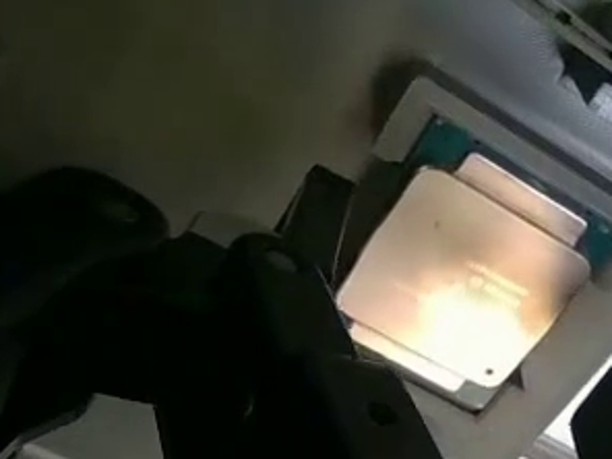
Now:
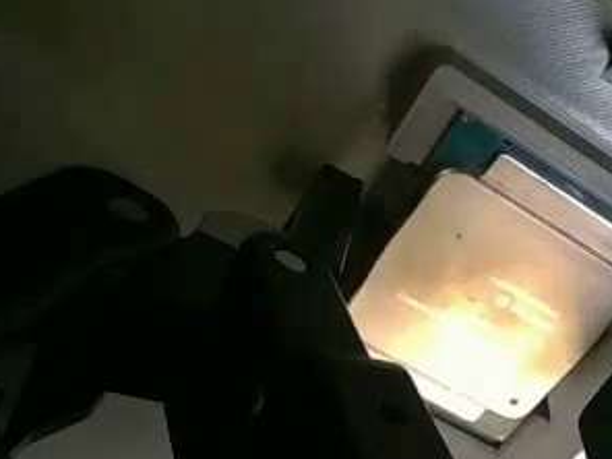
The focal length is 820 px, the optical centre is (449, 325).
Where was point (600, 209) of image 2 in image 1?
[560, 199]
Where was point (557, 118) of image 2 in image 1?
[520, 121]
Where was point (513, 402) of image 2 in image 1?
[489, 372]
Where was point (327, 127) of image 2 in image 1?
[320, 132]
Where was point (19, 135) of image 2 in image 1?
[51, 144]
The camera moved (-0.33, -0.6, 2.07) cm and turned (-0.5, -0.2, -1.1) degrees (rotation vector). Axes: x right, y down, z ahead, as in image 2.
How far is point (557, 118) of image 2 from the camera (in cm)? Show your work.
In image 1: (520, 121)
Lens distortion: small
With the camera's turn undone = (520, 121) rotated by (0.5, 0.2, 1.1) degrees = (527, 115)
Disparity in x = 527 - 557 = -30 px
Pixels from centre = 527 - 449 = 78 px
Depth = (focal length * move right - pixels from centre * move ahead) / disparity = (820 * (-0.33) - 78 * 2.07) / (-30) = (-270.6 - 161.46) / (-30) = -432.06 / (-30) = 14.4 cm
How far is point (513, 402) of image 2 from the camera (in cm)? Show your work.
In image 1: (489, 372)
Lens distortion: small
With the camera's turn undone = (489, 372) rotated by (0.5, 0.2, 1.1) degrees = (491, 366)
Disparity in y = 366 - 402 = -36 px
Pixels from centre = 366 - 325 = 41 px
Depth = (focal length * move down - pixels from centre * move ahead) / disparity = (820 * (-0.6) - 41 * 2.07) / (-36) = (-492 - 84.87) / (-36) = -576.87 / (-36) = 16.0 cm
